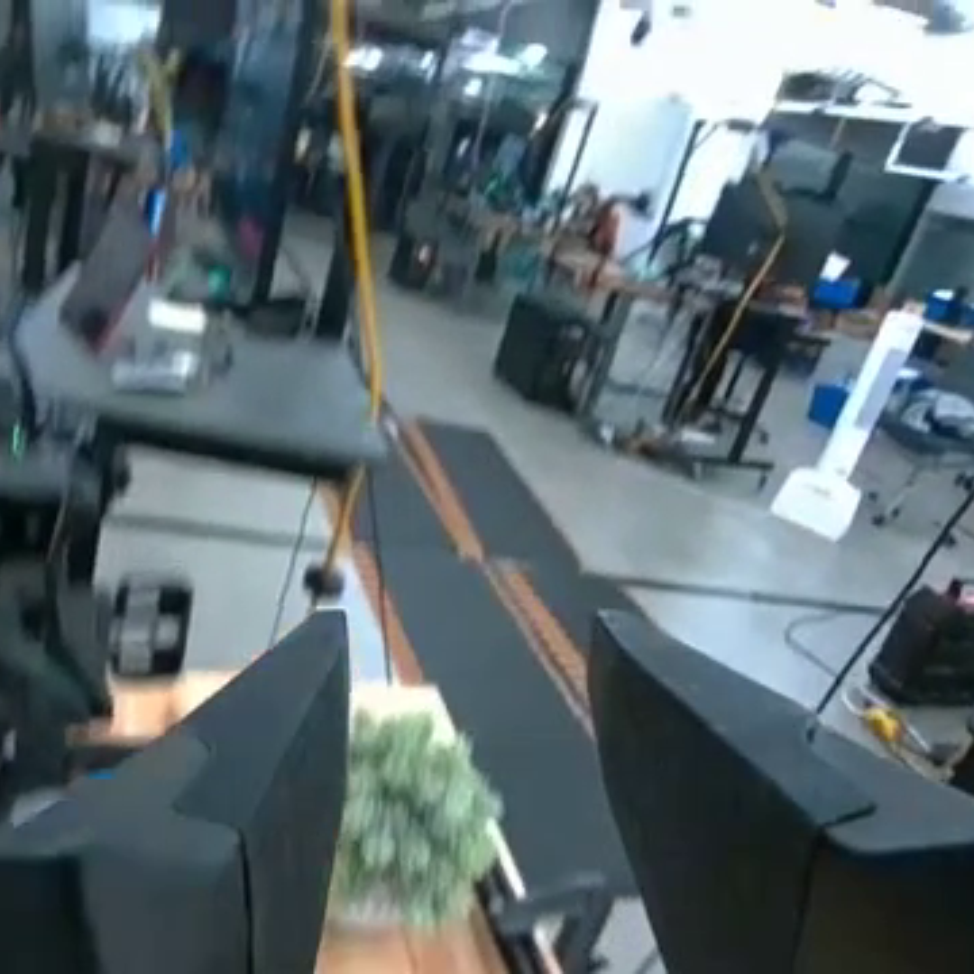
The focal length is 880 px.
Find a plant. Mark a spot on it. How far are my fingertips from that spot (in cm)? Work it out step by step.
Where the fingertips would meet: at (481, 641), depth ≈ 10.9 cm
Plant: at (418, 850), depth ≈ 52.4 cm
Ahead = object depth − fingertip depth = 52.4 − 10.9 = 41.5 cm
Right of the fingertips ≈ 0.2 cm
Down from the fingertips ≈ 19.6 cm
Straight-line distance = √(ahead² + right² + down²) = √(41.5² + 0.2² + 19.6²) = 45.9 cm
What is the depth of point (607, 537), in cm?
359.1
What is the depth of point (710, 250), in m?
4.54
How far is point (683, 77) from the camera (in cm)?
524.3
